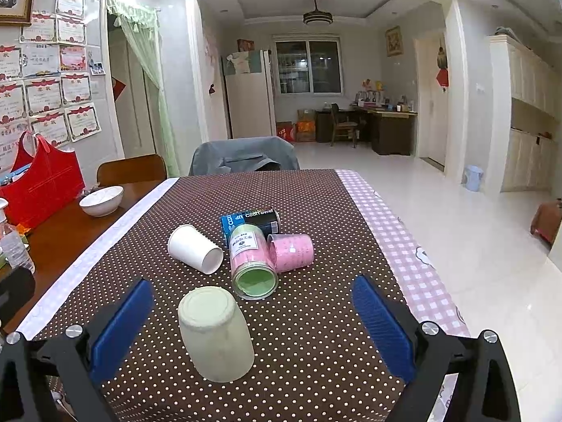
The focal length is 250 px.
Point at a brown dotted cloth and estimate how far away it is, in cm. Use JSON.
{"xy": [319, 378], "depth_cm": 22.9}
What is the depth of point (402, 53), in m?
3.14
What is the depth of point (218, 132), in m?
3.14
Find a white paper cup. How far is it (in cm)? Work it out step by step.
Position in the image: (193, 248)
Opposite edges: (172, 233), (217, 269)
Span in pixels = √((217 − 172)² + (269 − 233)²) = 58 px
Actual span ≈ 10.4 cm
Distance from the camera = focal length × actual span / span in pixels = 250 × 10.4 / 58 = 44.8 cm
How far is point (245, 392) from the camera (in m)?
0.23
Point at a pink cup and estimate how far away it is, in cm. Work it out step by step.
Position in the image: (290, 252)
Opposite edges: (289, 234), (293, 269)
Span in pixels = √((293 − 289)² + (269 − 234)²) = 35 px
Actual span ≈ 5.8 cm
Distance from the camera = focal length × actual span / span in pixels = 250 × 5.8 / 35 = 41.4 cm
